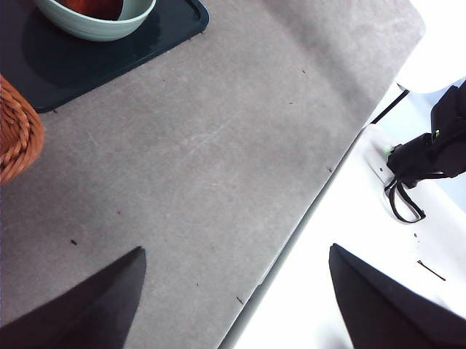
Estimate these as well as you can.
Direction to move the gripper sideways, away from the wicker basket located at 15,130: right.
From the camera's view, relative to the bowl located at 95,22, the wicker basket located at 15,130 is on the left.
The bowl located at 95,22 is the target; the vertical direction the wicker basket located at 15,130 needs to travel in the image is up.
